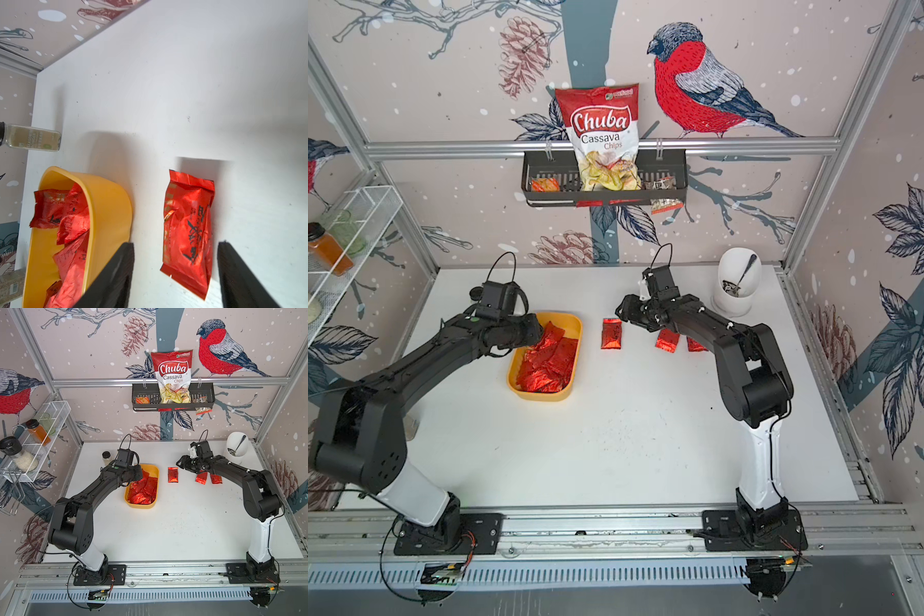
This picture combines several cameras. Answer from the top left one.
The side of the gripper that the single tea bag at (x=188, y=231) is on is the right.
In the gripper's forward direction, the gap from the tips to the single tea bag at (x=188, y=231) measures 5.2 centimetres.
